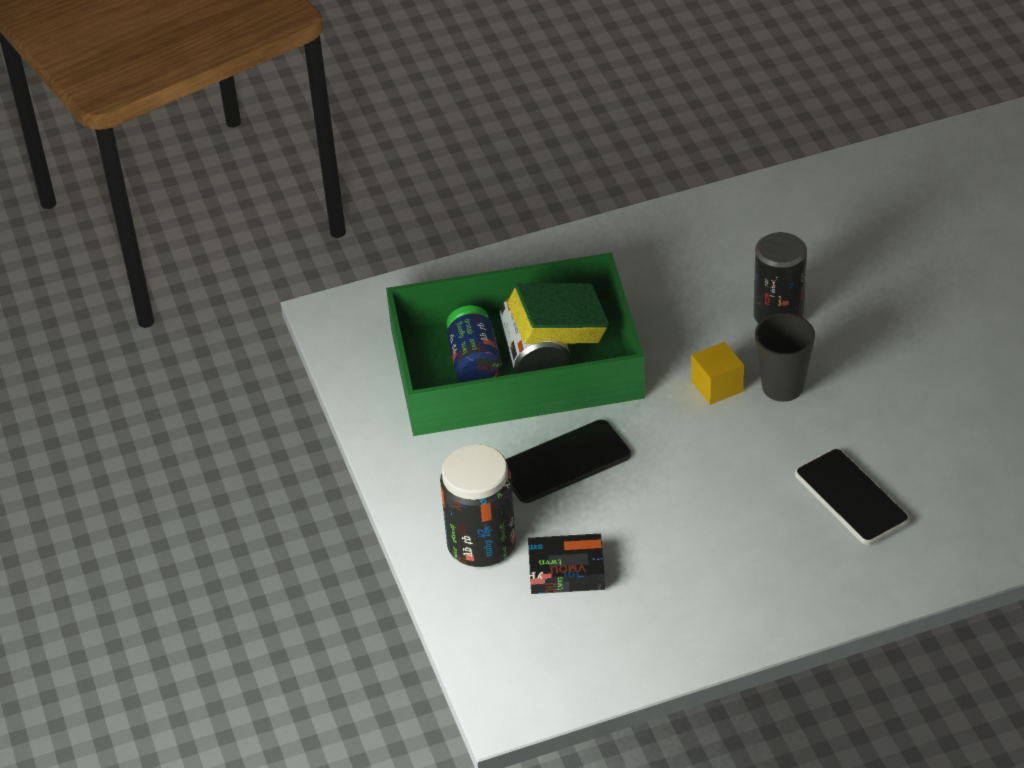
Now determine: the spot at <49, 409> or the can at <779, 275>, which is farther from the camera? the spot at <49, 409>
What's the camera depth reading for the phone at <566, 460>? Looks like 301 cm.
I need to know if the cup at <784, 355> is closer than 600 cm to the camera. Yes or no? yes
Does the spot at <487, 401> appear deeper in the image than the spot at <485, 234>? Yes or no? no
